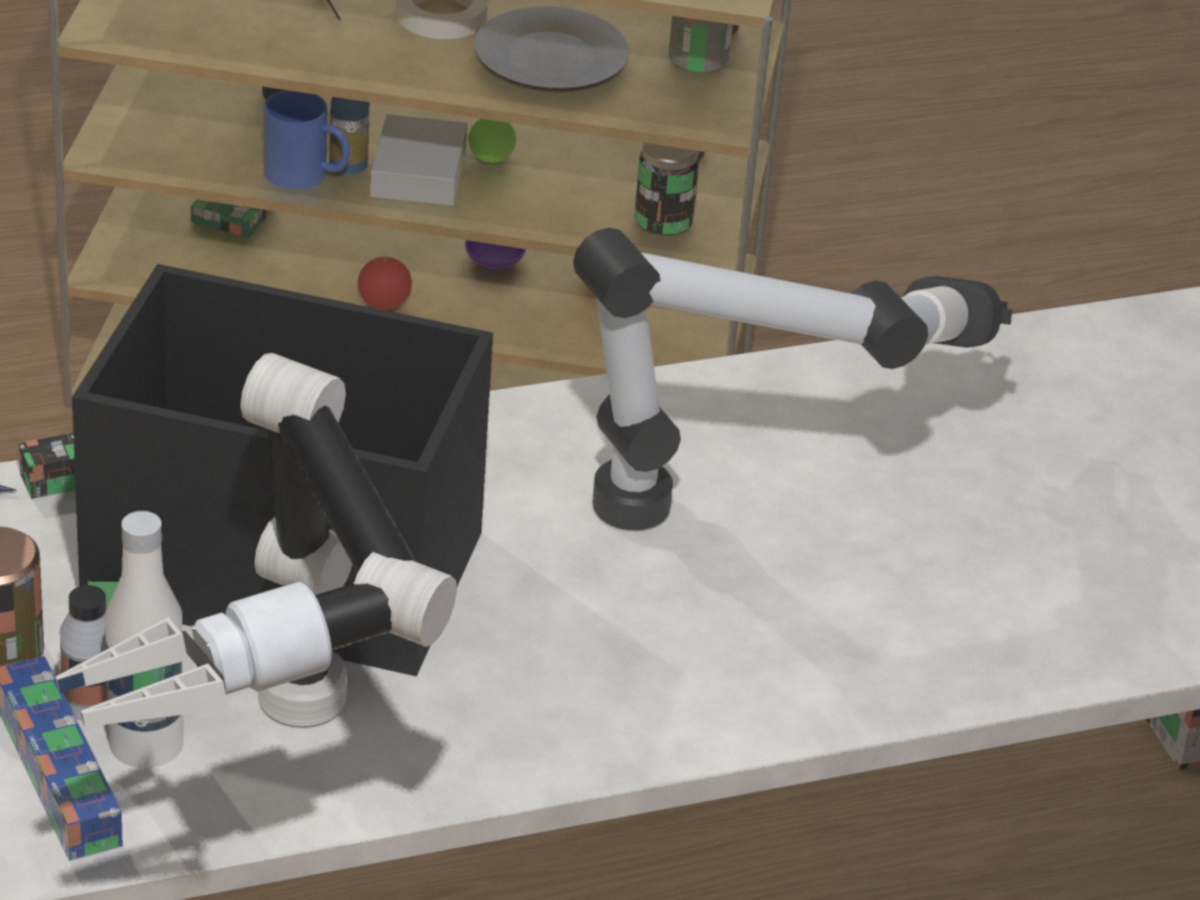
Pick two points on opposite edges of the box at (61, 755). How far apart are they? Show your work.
True span ~ 5.3 cm
Edges: (27, 772), (87, 744)
Span in pixels = sqrt((87 - 27)**2 + (772 - 744)**2) = 66 px
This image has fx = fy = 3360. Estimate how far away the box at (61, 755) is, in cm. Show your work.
Distance from the camera = focal length * true span / span in pixels = 3360 * 5.3 / 66 = 269.8 cm
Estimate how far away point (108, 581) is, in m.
2.842
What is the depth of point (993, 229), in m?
4.878
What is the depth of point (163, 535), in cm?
279.5
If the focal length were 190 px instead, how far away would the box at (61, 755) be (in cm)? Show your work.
Distance from the camera = focal length * true span / span in pixels = 190 * 5.3 / 66 = 15.3 cm
